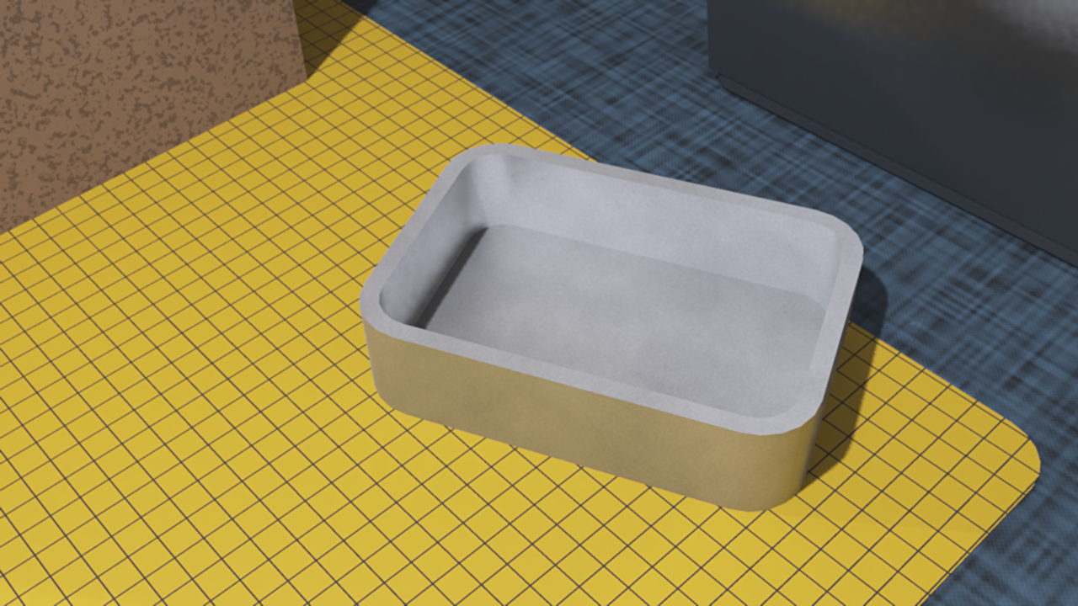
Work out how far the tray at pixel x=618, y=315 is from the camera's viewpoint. 38.4 centimetres.
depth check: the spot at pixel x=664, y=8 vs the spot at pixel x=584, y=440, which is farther The spot at pixel x=664, y=8.
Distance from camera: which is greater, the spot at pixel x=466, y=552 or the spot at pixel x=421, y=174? The spot at pixel x=421, y=174.
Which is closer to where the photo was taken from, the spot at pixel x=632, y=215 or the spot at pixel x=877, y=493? The spot at pixel x=877, y=493.
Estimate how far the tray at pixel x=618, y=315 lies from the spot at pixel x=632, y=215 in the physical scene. 3.4 centimetres.
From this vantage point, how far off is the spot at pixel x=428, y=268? 38.2 centimetres.
